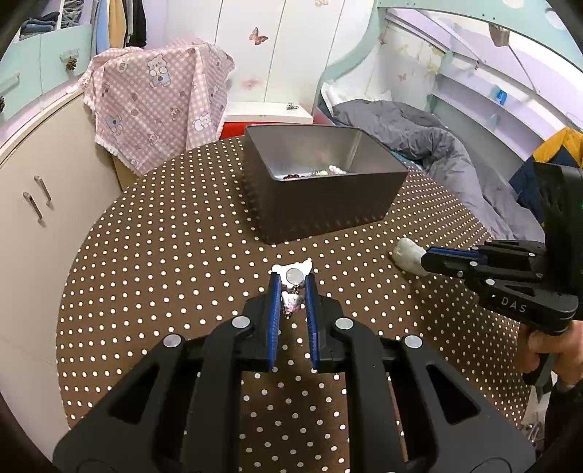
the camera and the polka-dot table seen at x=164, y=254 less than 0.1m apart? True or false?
False
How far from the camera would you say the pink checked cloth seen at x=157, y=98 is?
0.613m, roughly.
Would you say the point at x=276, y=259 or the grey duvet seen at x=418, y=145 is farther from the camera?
Farther: the grey duvet seen at x=418, y=145
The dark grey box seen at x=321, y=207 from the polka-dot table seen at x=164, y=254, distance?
I get 0.133m.
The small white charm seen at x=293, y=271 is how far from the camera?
Its depth is about 0.123m.
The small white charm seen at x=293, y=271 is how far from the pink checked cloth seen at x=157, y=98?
~0.852m
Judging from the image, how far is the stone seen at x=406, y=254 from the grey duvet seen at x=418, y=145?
I get 1.080m.
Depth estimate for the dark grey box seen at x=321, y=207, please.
Its depth is about 0.177m.
